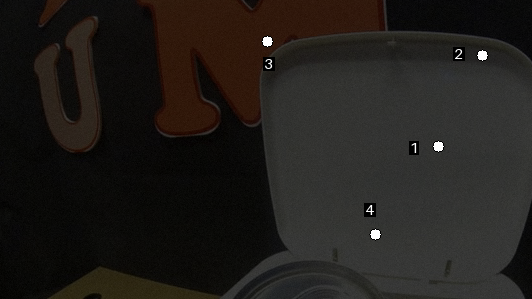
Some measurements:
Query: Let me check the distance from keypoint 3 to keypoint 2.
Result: ~0.237 metres
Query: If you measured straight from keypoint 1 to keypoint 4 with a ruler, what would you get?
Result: ~0.082 metres
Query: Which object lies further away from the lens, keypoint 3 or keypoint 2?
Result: keypoint 3
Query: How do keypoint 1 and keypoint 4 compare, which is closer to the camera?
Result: keypoint 1
